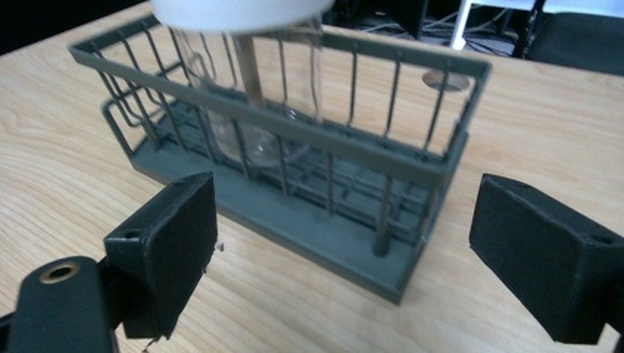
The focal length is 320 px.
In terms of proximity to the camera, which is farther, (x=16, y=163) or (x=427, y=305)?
(x=16, y=163)

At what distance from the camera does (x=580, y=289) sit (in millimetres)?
62

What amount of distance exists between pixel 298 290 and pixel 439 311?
3.15 inches

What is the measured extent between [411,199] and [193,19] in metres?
0.145

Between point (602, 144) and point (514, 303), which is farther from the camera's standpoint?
point (602, 144)

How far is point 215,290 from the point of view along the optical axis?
0.622 ft

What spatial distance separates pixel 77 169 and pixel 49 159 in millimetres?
35

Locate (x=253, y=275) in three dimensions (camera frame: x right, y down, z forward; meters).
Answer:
(-0.035, 0.061, 0.195)

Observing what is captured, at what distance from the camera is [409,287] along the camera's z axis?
7.36 inches

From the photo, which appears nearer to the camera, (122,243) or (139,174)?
(122,243)

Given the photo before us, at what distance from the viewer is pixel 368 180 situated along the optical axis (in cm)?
21.0

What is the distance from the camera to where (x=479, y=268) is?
19.4cm

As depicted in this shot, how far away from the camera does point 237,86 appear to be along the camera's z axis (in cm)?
14.9

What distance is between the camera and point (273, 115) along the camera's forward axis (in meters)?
0.137

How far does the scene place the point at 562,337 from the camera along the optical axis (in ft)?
0.214

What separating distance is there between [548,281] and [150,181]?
260mm

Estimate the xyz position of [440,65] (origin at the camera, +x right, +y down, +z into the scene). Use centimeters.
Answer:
(6.9, -5.9, 16.9)

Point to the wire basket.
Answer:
[295,169]
